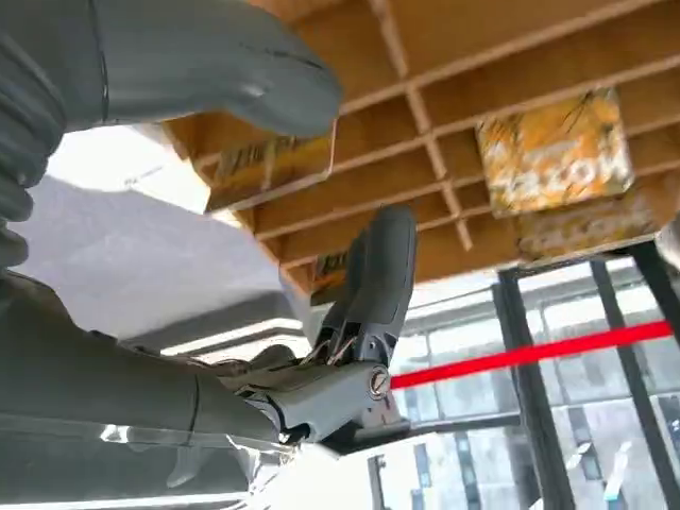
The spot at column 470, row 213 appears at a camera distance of 22.2 centimeters.
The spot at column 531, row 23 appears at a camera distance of 15.6 centimeters.
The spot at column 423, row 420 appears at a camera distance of 351.7 centimeters.
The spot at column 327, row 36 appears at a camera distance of 19.5 centimeters.
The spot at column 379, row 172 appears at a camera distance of 21.9 centimeters.
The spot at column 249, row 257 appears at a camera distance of 250.2 centimeters.
